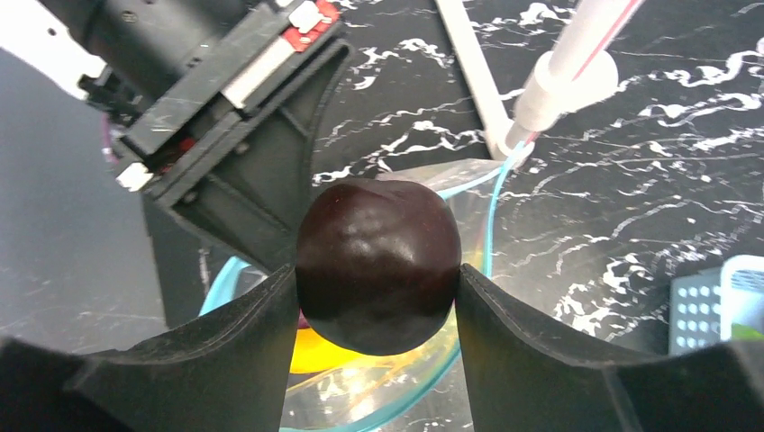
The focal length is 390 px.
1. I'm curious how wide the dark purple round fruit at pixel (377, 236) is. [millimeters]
55 millimeters
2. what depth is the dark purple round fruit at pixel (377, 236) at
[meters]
0.123 meters
